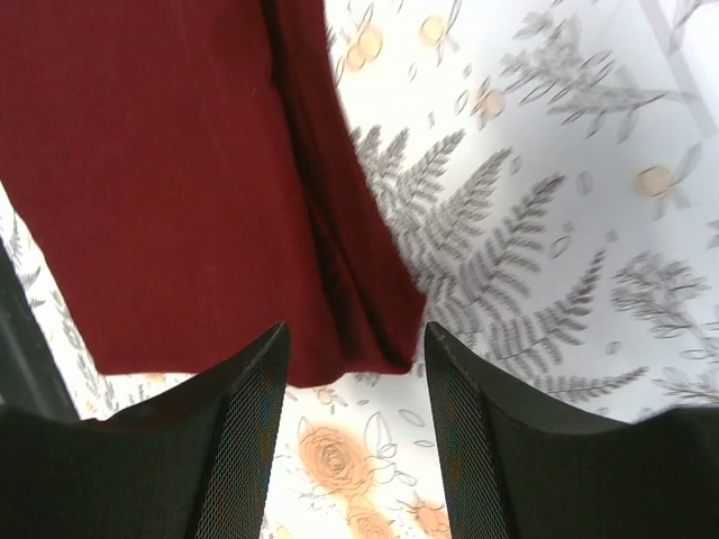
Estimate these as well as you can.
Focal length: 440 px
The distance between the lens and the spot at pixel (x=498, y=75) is fifteen centimetres.
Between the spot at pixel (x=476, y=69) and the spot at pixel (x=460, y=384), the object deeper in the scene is the spot at pixel (x=476, y=69).
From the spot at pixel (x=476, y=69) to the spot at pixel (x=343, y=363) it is thirteen centimetres.
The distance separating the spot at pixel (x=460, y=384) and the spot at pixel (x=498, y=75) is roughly eleven centimetres.
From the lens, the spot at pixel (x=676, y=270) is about fourteen centimetres away.
